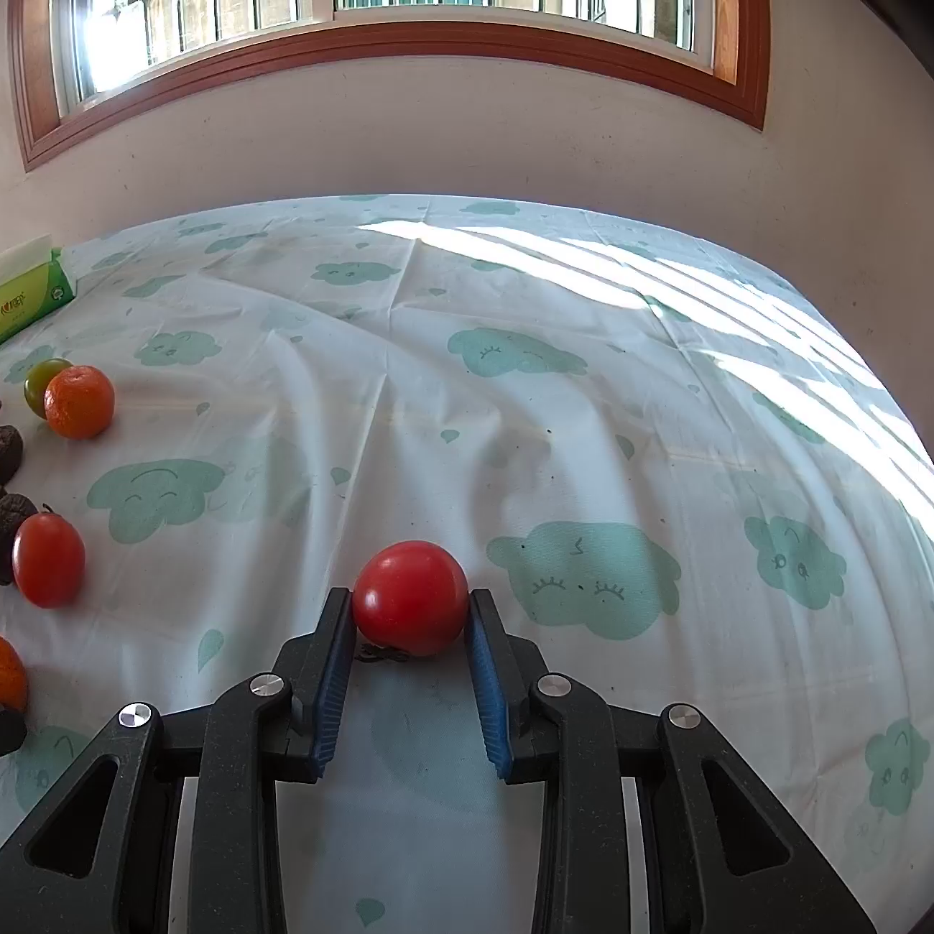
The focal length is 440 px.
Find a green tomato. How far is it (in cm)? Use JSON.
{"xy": [44, 371], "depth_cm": 18.0}
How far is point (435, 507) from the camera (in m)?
0.15
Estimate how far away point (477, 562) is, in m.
0.14
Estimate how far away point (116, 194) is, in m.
0.64
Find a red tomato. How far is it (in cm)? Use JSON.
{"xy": [411, 595], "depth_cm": 10.5}
